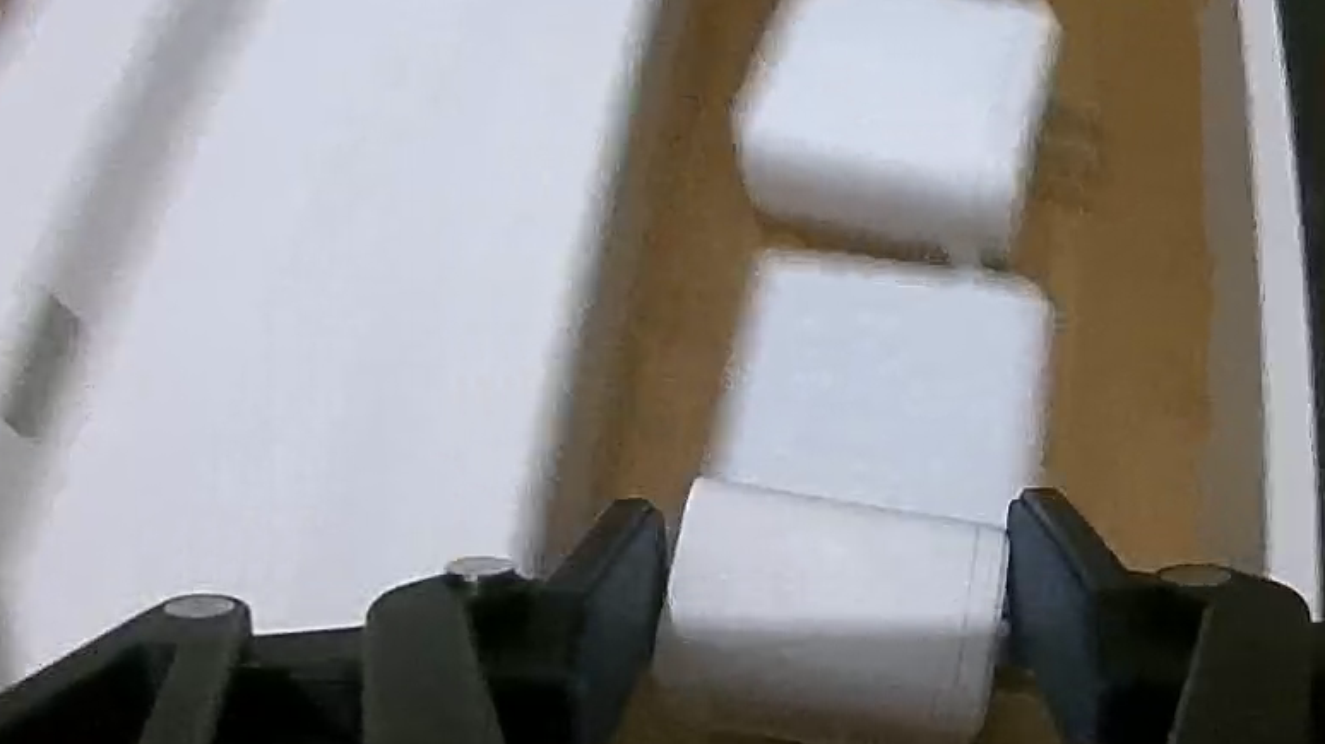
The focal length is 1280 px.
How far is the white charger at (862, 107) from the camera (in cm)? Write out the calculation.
Real span ≈ 5.6 cm
Endpoints: (741, 88), (1039, 135)
Apparent span = √((1039 − 741)² + (135 − 88)²) = 302 px
Distance = focal length × real span ÷ apparent span = 1280 × 5.6 ÷ 302 = 23.7 cm
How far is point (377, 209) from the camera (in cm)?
25.6
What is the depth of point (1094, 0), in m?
0.286
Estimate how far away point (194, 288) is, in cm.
24.7
